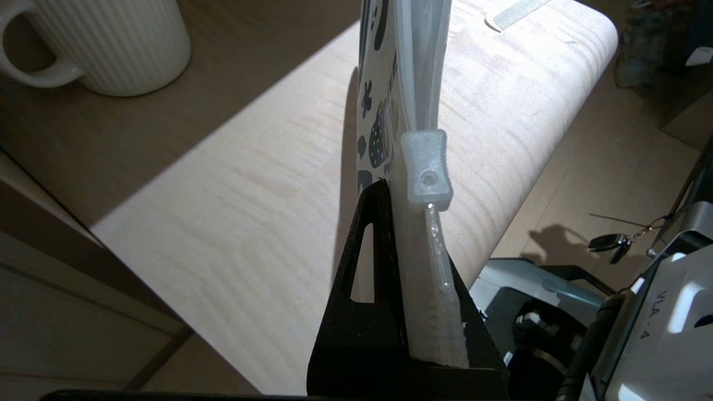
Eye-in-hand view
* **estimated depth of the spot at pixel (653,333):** 34.6 cm
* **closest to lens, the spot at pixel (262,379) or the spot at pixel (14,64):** the spot at pixel (262,379)
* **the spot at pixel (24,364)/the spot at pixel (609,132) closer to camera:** the spot at pixel (24,364)
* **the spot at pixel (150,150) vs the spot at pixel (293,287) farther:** the spot at pixel (150,150)
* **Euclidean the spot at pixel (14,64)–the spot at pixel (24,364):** 45.2 cm
